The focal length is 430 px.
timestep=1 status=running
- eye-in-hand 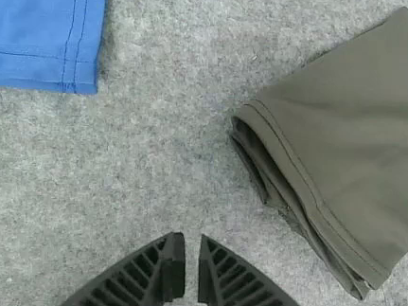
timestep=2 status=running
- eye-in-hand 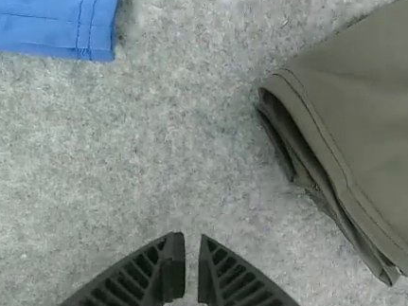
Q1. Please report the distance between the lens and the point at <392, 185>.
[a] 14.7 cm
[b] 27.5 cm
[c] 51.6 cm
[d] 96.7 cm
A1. [b]

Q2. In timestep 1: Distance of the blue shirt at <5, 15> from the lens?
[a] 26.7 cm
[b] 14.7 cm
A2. [a]

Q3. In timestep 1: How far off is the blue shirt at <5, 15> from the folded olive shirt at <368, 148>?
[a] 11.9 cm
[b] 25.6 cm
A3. [b]

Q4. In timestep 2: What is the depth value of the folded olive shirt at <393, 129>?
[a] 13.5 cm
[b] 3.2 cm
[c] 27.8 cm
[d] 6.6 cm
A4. [c]

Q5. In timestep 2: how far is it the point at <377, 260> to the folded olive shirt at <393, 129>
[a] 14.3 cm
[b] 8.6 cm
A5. [b]

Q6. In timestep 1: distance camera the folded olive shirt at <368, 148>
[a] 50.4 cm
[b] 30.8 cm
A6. [b]

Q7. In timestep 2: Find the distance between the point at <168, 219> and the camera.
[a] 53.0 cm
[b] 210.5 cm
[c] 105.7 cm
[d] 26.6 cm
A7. [d]

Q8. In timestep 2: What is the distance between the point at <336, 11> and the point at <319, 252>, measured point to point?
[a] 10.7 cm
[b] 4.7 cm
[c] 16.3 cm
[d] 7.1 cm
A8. [c]

